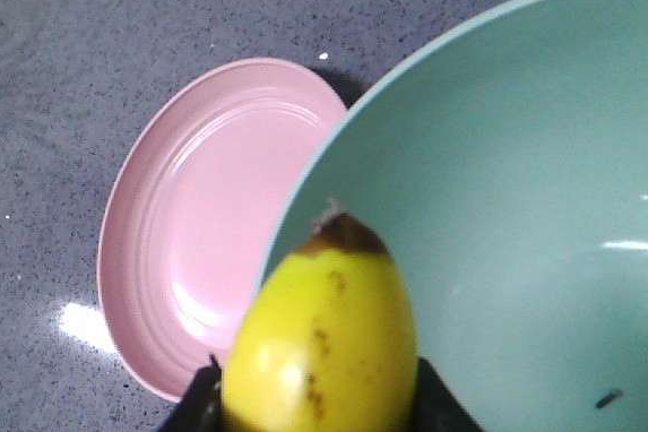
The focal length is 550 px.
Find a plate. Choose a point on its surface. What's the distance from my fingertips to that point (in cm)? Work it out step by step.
Where the fingertips would meet: at (293, 401), depth: about 11.7 cm
Plate: at (209, 173), depth: about 35.5 cm
Ahead = object depth - fingertip depth = 35.5 - 11.7 = 23.8 cm
Right of the fingertips: about -5.2 cm
Down from the fingertips: about -8.2 cm
Total distance = sqrt(ahead^2 + right^2 + down^2) = sqrt(23.8^2 + (-5.2)^2 + (-8.2)^2) = 25.7 cm
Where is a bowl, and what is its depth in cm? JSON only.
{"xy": [493, 158], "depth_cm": 20.9}
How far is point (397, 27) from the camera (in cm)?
30.3
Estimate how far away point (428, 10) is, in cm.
29.4
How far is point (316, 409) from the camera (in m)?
0.085
